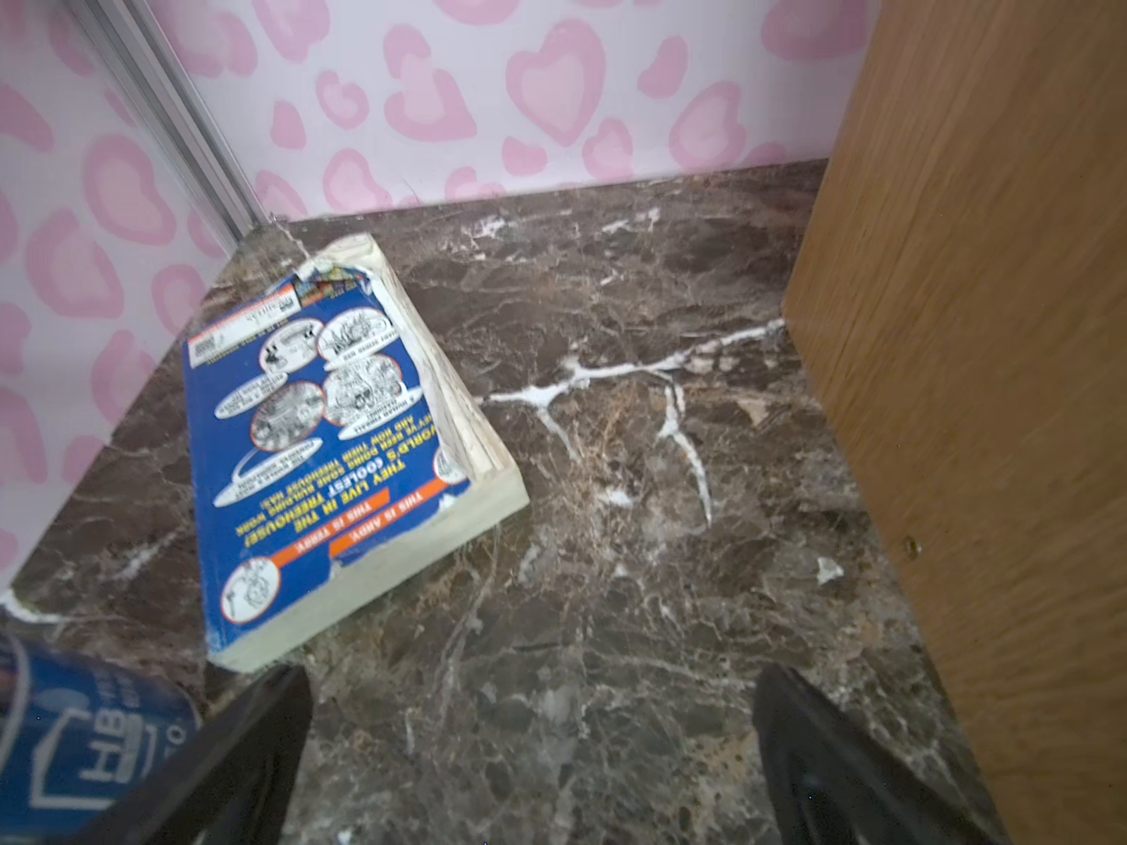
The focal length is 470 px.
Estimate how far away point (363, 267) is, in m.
0.28
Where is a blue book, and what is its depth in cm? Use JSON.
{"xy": [322, 446], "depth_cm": 21.2}
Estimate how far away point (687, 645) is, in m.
0.17
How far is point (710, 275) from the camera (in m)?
0.28
